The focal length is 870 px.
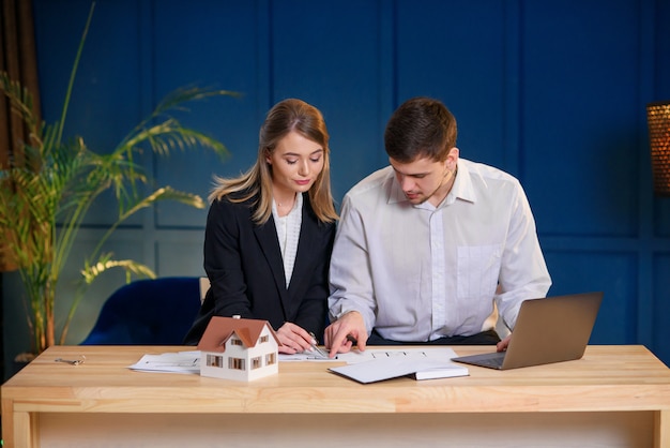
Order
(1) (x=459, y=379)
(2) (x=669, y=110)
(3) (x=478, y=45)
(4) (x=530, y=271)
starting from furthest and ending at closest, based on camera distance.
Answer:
(3) (x=478, y=45), (2) (x=669, y=110), (4) (x=530, y=271), (1) (x=459, y=379)

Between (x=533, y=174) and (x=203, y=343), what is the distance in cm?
294

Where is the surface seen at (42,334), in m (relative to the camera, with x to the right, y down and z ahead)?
(-1.41, 0.53, 4.20)

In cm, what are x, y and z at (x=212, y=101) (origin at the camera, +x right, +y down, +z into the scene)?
(-68, -68, 481)

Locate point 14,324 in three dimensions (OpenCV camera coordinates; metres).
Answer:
(-1.82, 0.57, 4.95)

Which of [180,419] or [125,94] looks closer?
[180,419]

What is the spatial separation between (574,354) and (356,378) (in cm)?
63

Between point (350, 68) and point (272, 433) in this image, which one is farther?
point (350, 68)

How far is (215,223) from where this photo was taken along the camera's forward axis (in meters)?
2.91

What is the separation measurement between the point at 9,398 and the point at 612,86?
11.7 ft

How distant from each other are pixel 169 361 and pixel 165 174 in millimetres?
2638

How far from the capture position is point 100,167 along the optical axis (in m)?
4.27

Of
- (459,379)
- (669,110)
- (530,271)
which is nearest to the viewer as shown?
(459,379)

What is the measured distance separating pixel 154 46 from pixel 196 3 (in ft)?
1.08

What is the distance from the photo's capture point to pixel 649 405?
82.7 inches

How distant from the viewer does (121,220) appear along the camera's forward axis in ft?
15.1

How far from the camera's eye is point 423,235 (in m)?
2.94

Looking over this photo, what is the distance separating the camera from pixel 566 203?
184 inches

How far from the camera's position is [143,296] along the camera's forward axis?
11.9 ft

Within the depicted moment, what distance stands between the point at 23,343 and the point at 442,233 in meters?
3.02

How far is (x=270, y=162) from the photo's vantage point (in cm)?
291

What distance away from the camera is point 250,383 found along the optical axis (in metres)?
2.11

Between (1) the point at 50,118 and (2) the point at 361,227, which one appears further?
(1) the point at 50,118
